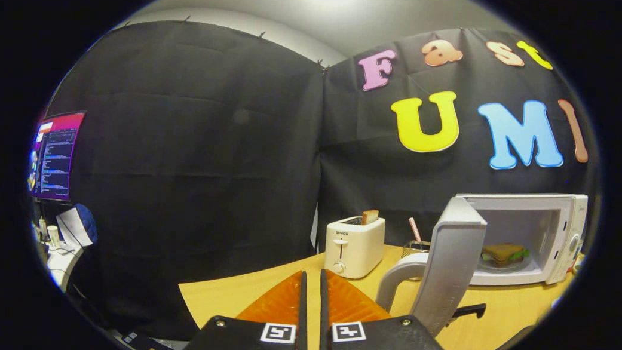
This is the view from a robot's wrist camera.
**Question:** Is the wooden table at pixel (214, 298) less than 20 centimetres out from the lens? (yes/no)
**Answer:** No.

**Question:** Less than 30 centimetres between the lens and the pink stick at pixel (413, 227)? (yes/no)
**Answer:** No.

**Question:** I need to know which is nearer the camera, pixel (348, 203) or the white toaster at pixel (354, 246).
**Answer:** It's the white toaster at pixel (354, 246).

**Question:** Which is nearer to the camera, would you say: pixel (459, 187) or pixel (365, 226)?
**Answer:** pixel (365, 226)

**Question:** Depth estimate for pixel (262, 314), please. (Unit: cm)
**Answer:** 7.2 centimetres or so.

**Question:** Tell me which of pixel (359, 79) and pixel (394, 131) is more distant from the lens.
**Answer:** Pixel (359, 79) is the farther one.

